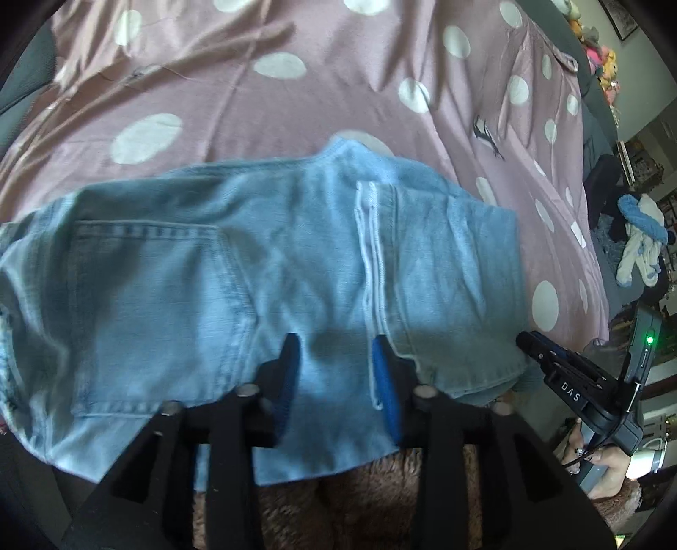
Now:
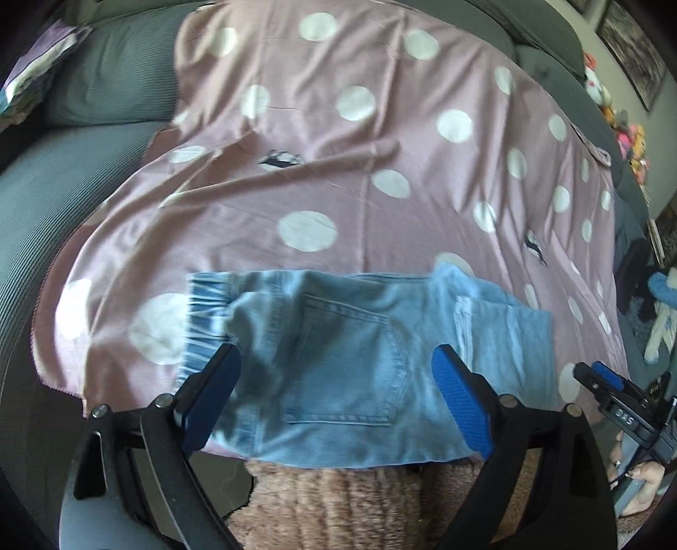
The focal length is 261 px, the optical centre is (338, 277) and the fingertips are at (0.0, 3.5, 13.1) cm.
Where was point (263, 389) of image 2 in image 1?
[54, 368]
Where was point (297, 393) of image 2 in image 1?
[91, 369]
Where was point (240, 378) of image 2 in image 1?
[19, 359]
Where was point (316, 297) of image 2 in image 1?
[93, 221]
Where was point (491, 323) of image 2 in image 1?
[421, 221]
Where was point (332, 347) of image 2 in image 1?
[125, 292]
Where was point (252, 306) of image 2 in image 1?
[9, 261]
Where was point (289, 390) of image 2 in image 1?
[81, 366]
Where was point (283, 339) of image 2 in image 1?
[43, 296]
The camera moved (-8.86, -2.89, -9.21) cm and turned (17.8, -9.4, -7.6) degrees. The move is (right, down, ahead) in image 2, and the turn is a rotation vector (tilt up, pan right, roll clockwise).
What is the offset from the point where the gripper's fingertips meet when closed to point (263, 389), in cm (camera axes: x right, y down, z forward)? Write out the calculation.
Match in image 1: (54, 368)
Lens distortion: too large to triangulate
Depth ≈ 16.0 cm
Right of the camera ≈ -5.1 cm
Down from the camera ≈ 7.6 cm
Offset = (right, down, depth) - fingertips = (-5.1, 7.6, 16.0) - (0.0, 3.5, 13.1) = (-5.1, 4.1, 2.9) cm
Between the fingers? no
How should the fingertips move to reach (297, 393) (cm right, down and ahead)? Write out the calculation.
Match in image 1: (91, 369)
Lens distortion: too large to triangulate
Depth ≈ 17.4 cm
Right of the camera ≈ -3.0 cm
Down from the camera ≈ 8.4 cm
Offset = (right, down, depth) - fingertips = (-3.0, 8.4, 17.4) - (0.0, 3.5, 13.1) = (-3.0, 4.9, 4.3) cm
Between the fingers? no
